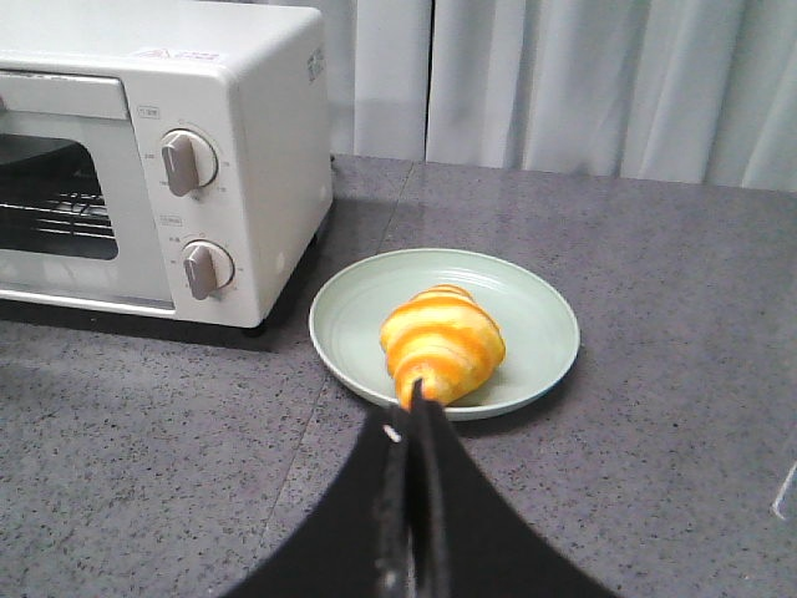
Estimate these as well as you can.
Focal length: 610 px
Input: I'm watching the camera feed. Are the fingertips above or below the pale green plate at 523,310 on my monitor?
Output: below
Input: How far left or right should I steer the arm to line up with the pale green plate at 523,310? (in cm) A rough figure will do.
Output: 10 centimetres right
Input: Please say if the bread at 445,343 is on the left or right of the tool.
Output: right
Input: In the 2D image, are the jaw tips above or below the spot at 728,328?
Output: below
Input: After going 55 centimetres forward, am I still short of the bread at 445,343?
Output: no
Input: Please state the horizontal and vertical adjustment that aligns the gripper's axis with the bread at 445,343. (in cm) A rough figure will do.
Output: 3 centimetres right; 9 centimetres down
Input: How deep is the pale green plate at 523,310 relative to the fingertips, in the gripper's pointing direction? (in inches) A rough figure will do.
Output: 14 inches
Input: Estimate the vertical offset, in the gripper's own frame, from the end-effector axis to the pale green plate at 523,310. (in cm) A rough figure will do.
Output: 12 centimetres down
